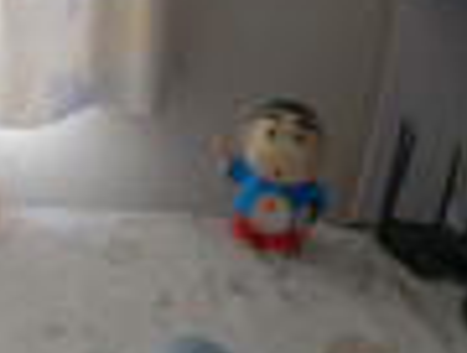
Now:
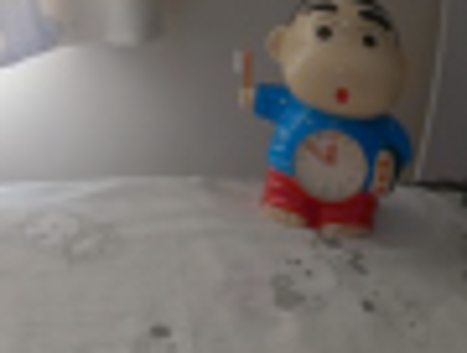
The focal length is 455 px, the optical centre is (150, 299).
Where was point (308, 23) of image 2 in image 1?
[263, 126]
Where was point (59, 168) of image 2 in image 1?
[79, 197]
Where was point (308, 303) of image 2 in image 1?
[249, 292]
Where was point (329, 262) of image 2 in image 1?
[264, 271]
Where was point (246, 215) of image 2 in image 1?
[216, 241]
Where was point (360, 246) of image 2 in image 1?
[286, 262]
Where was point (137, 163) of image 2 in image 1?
[138, 198]
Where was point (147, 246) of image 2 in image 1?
[156, 257]
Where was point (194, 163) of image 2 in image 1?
[181, 200]
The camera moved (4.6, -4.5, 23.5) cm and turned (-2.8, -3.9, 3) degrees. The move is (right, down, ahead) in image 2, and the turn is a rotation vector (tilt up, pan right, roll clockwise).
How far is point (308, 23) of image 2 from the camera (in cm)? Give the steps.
Match in image 1: (263, 126)
Lens distortion: too large to triangulate
Estimated depth ~ 29.1 cm
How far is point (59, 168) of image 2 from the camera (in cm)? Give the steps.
Match in image 1: (79, 197)
Lens distortion: too large to triangulate
Estimated depth ~ 69.3 cm
